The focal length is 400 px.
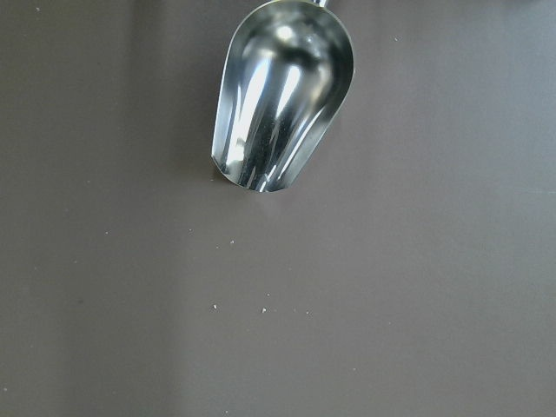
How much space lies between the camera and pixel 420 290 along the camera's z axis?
0.349 m

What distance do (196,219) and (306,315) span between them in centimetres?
12.2

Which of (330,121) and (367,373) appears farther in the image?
(367,373)

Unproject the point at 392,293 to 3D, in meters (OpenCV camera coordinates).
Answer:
(0.098, 0.074, 0.346)

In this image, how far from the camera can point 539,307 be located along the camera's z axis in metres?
0.359

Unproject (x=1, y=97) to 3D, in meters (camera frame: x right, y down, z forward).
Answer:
(-0.221, -0.087, 0.318)

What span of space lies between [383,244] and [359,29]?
187mm

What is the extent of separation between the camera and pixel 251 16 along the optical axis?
0.297 metres

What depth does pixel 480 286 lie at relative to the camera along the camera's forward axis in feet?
1.163

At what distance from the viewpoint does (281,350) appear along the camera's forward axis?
1.102 feet

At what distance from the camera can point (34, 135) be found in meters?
0.320

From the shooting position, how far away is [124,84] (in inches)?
12.92

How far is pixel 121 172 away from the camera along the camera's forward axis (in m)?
0.326

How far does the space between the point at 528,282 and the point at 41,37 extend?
46.4cm

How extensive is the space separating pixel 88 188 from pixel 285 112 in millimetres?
169

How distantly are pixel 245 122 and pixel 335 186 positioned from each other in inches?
3.69

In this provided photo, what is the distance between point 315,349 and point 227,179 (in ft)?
0.530

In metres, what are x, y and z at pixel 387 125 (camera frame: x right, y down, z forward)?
(0.094, -0.071, 0.349)

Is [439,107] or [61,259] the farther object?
[439,107]

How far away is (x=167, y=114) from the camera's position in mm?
331

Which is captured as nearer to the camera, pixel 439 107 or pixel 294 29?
pixel 294 29
